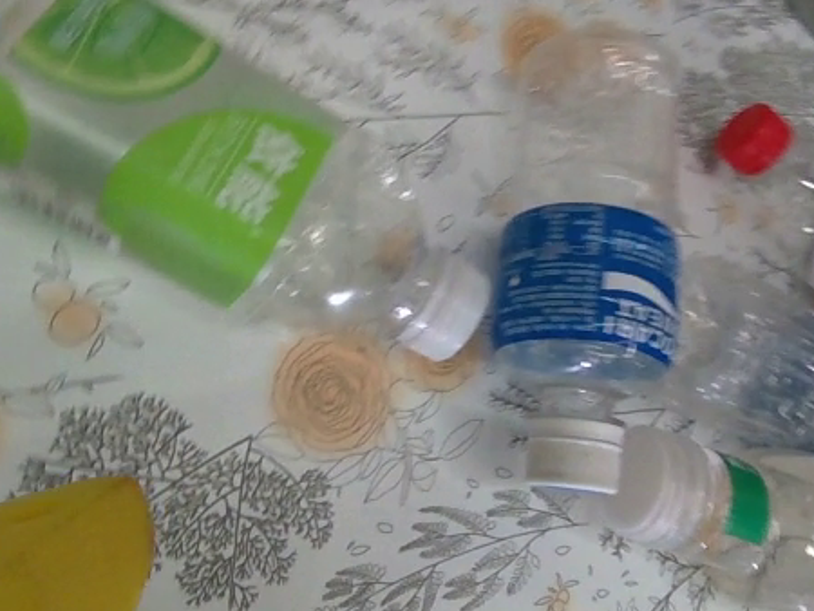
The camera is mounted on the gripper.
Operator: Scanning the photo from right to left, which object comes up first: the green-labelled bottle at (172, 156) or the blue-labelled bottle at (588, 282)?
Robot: the blue-labelled bottle
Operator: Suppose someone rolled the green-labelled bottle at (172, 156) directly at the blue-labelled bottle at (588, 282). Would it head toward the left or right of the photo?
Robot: right
